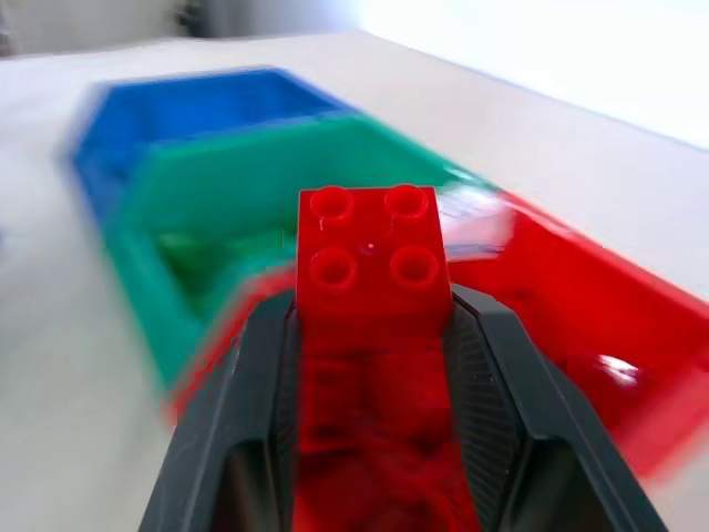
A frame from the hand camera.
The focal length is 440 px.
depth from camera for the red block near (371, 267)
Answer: Approximately 0.089 m.
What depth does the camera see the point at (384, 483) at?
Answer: Approximately 0.145 m.
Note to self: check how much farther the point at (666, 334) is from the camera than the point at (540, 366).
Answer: Approximately 0.110 m.
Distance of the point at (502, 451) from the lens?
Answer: Approximately 0.061 m.
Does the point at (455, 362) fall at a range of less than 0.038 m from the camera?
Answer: Nope.
